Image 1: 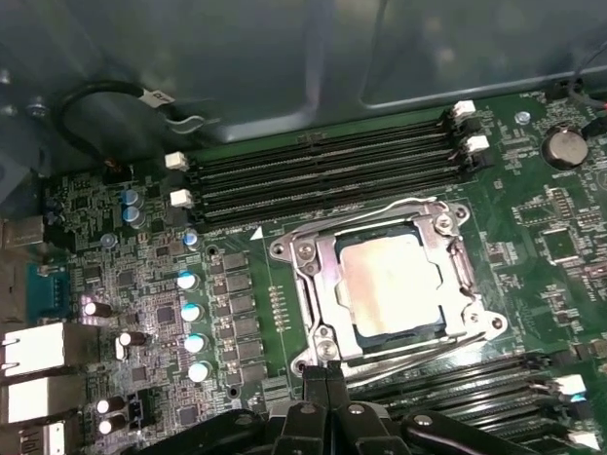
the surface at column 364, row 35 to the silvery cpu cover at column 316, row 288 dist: 11 centimetres
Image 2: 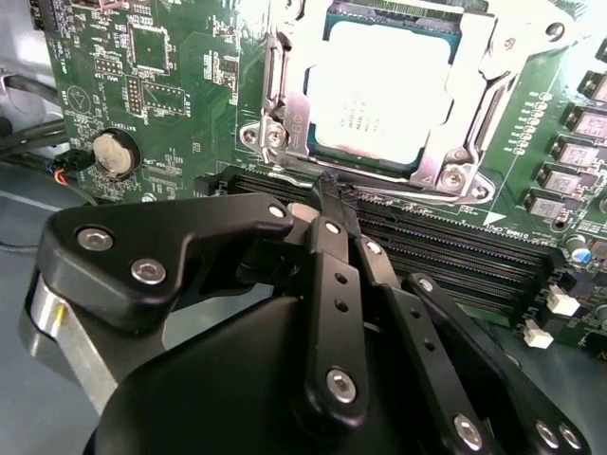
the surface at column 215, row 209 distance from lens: 10 centimetres
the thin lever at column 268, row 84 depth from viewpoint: 14 centimetres
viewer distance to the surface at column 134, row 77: 16 centimetres
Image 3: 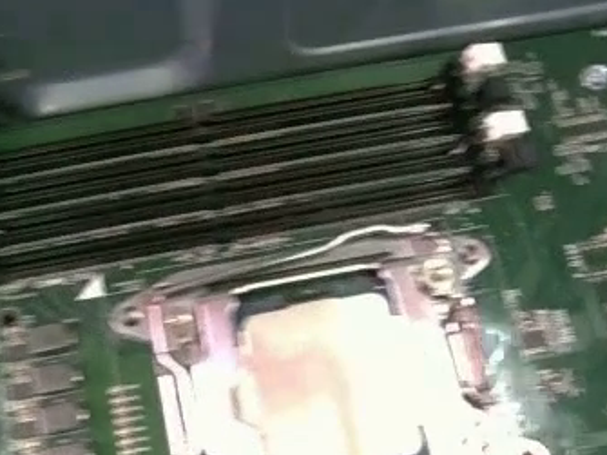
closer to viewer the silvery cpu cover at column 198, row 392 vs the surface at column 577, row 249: the silvery cpu cover at column 198, row 392
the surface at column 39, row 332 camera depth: 18 centimetres
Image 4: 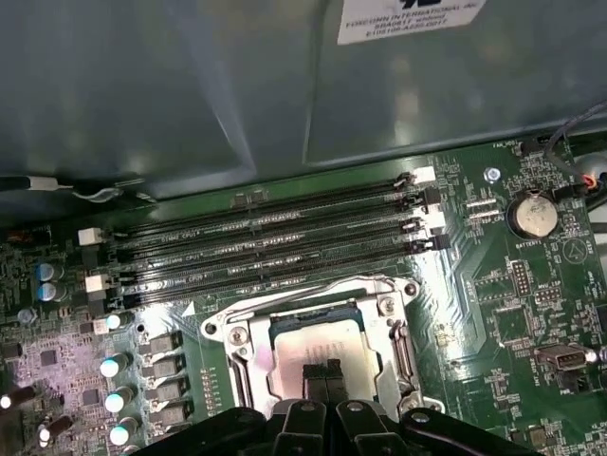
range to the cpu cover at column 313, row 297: 17 centimetres
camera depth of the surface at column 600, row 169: 20 centimetres
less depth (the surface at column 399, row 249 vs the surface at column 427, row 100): the surface at column 427, row 100
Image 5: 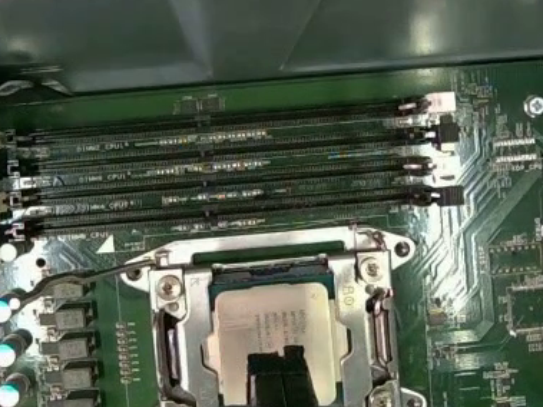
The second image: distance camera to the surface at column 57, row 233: 7 centimetres
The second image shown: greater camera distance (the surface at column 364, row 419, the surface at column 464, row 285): the surface at column 464, row 285
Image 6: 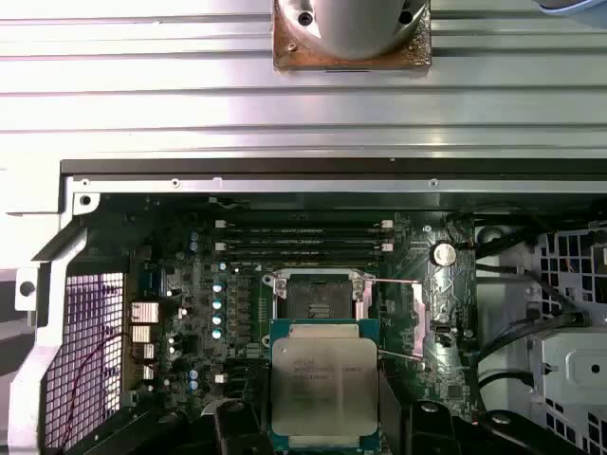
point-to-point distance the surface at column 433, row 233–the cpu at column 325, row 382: 23 centimetres
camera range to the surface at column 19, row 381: 20 centimetres
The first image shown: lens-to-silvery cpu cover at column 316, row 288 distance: 18 centimetres
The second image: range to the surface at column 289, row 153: 15 centimetres
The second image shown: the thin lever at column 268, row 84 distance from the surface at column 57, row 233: 9 centimetres
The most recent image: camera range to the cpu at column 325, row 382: 15 centimetres
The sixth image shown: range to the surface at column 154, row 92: 38 centimetres
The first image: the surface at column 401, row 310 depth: 18 centimetres
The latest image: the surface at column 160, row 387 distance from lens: 34 centimetres
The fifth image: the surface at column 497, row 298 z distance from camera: 21 centimetres
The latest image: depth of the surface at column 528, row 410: 35 centimetres
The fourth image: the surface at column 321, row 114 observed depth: 12 centimetres
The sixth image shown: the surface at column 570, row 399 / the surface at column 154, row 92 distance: 43 centimetres
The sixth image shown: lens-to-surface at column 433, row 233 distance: 35 centimetres
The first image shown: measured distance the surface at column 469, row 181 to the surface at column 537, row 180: 4 centimetres
